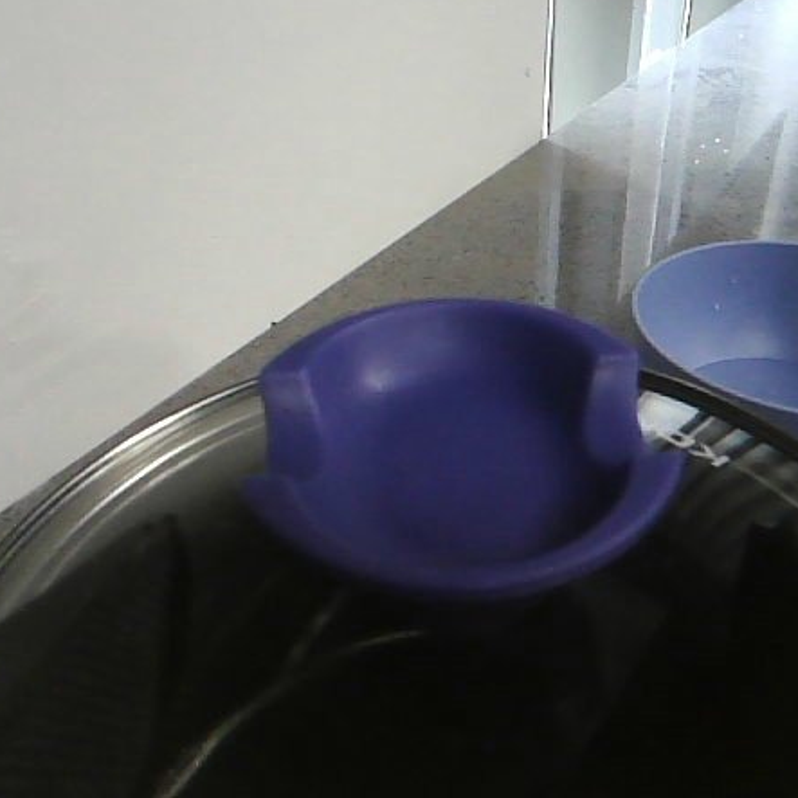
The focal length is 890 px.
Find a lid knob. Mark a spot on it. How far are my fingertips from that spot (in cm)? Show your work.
Where the fingertips would meet: at (464, 581), depth ≈ 11.6 cm
Lid knob: at (465, 445), depth ≈ 13.1 cm
Forward = object depth - fingertip depth = 13.1 - 11.6 = 1.5 cm
Right of the fingertips ≈ 0.0 cm
Down from the fingertips ≈ -1.6 cm
Distance = √(forward² + right² + down²) = √(1.5² + 0.0² + (-1.6)²) = 2.2 cm
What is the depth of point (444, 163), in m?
0.620
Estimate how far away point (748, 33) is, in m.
1.052
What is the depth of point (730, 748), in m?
0.130
